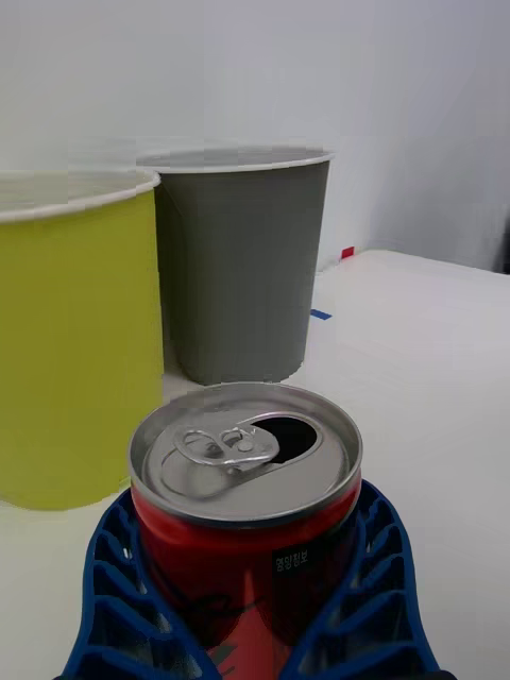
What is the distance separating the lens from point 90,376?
0.277m

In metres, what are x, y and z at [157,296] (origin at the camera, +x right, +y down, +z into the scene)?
(-0.075, -0.035, 0.327)

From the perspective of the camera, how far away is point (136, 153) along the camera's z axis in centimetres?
44.7

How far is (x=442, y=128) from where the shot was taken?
0.932 meters

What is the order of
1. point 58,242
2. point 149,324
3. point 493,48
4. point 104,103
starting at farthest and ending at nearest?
point 493,48 → point 104,103 → point 149,324 → point 58,242

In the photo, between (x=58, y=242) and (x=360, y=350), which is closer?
(x=58, y=242)

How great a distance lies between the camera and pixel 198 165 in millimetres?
488

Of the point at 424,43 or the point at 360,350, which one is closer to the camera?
the point at 360,350

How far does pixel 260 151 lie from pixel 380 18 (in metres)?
0.385

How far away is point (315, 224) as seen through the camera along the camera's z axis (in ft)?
1.305

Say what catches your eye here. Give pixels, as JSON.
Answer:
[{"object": "can", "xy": [248, 499]}]

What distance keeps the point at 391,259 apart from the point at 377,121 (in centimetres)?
24.9

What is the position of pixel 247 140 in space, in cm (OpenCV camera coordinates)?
(-0.9, -26.7, 55.0)

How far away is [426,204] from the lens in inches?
39.36

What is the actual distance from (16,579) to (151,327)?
19.3 centimetres

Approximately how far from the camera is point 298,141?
0.619 meters

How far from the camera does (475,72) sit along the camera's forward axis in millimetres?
958

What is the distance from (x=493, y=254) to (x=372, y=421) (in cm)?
143.1
